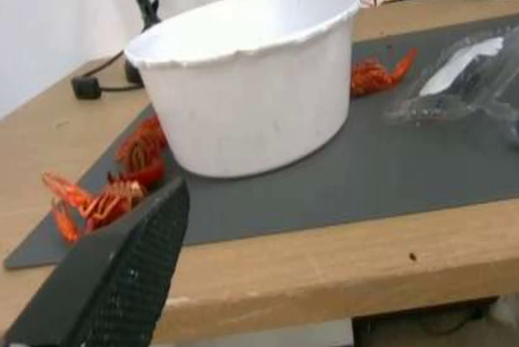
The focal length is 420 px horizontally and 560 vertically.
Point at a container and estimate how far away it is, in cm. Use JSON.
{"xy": [246, 74], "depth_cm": 32.3}
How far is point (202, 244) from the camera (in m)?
0.305
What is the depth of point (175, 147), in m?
0.381
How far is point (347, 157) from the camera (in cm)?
36.8
